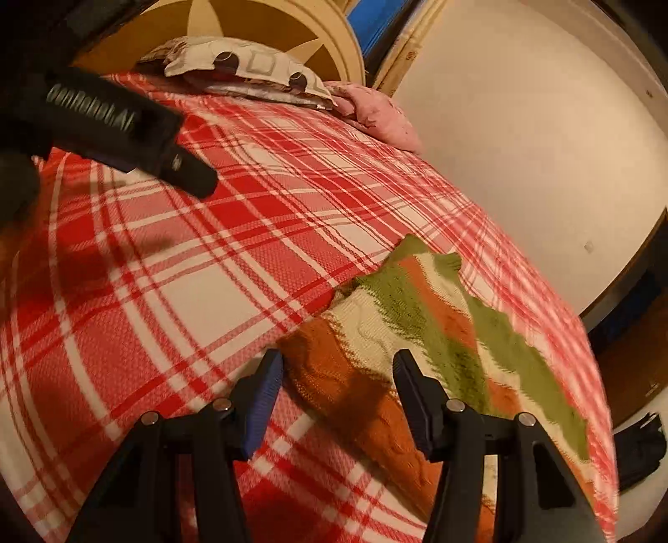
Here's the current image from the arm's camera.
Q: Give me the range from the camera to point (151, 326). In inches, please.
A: 3.9 inches
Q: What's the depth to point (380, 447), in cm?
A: 10.5 centimetres
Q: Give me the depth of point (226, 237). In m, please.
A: 0.163 metres
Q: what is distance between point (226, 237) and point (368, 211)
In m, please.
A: 0.199 metres
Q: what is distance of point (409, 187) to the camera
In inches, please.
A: 19.4 inches
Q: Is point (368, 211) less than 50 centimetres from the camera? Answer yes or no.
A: Yes
